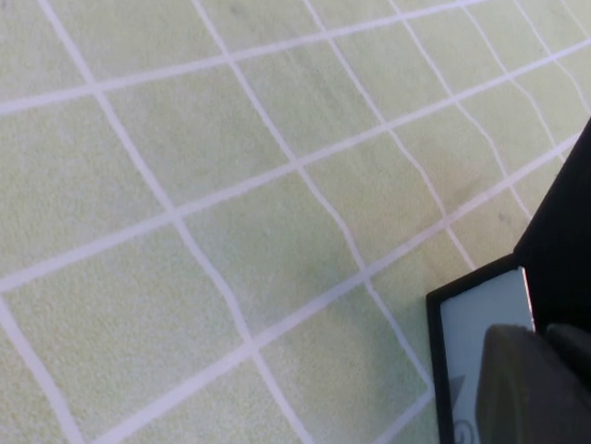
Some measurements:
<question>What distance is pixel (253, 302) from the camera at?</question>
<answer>Around 0.168 m.</answer>
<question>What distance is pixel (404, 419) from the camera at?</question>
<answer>Around 0.179 m.</answer>
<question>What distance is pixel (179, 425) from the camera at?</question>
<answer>Around 0.144 m.</answer>
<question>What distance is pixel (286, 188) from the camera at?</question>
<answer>Around 0.191 m.</answer>
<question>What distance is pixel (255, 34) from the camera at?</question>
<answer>Around 0.213 m.</answer>
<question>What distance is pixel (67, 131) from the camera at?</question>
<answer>Around 0.161 m.</answer>
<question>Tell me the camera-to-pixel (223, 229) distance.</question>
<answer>Around 0.173 m.</answer>
